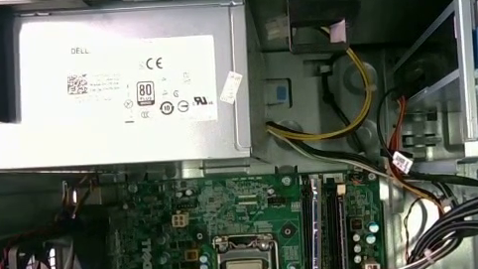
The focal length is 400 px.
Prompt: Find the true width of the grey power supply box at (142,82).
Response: 7.8 cm

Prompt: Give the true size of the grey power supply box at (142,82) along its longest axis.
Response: 11.7 cm

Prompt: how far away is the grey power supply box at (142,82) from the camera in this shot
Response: 19.5 cm

